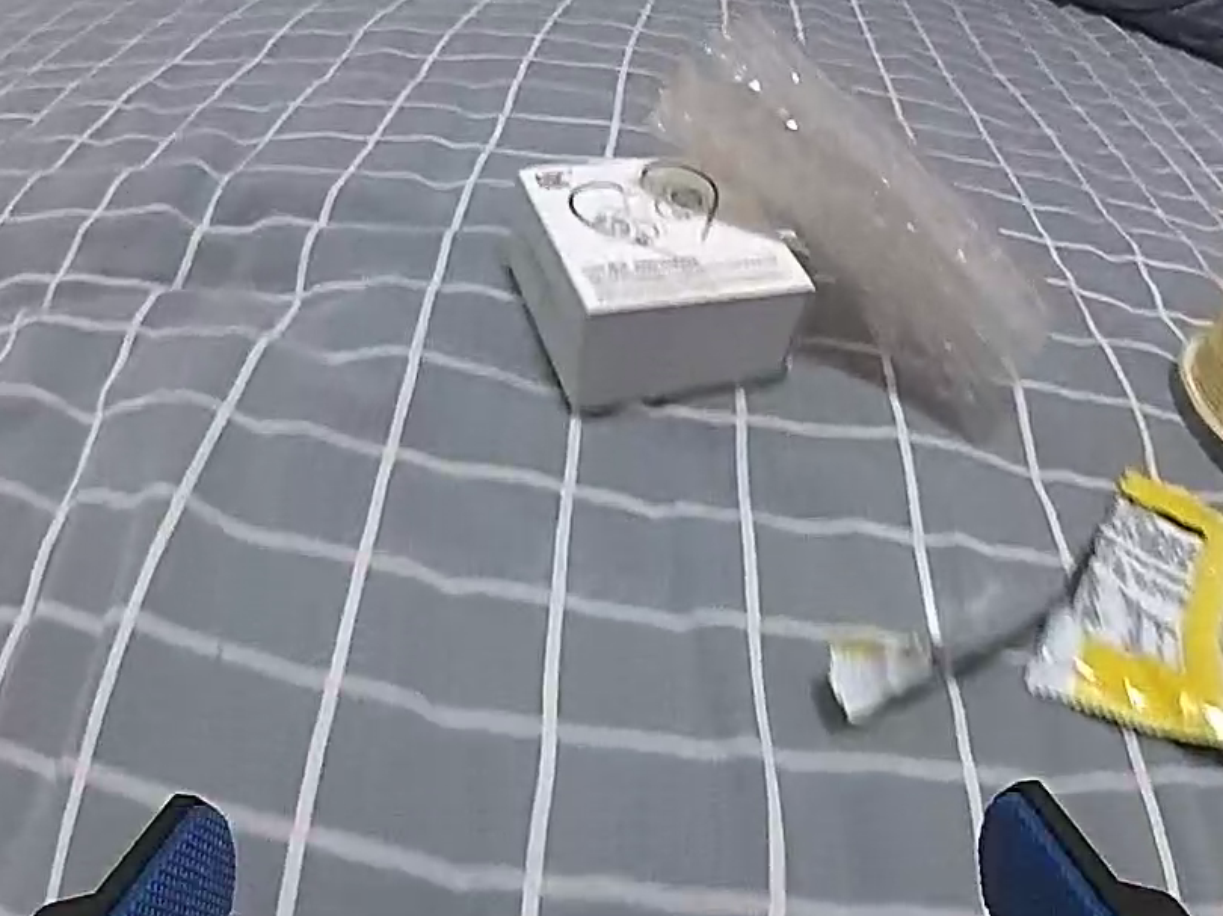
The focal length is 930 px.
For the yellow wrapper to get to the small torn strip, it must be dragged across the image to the left.
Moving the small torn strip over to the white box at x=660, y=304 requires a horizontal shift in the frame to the left.
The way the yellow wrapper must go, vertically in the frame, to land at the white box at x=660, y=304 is up.
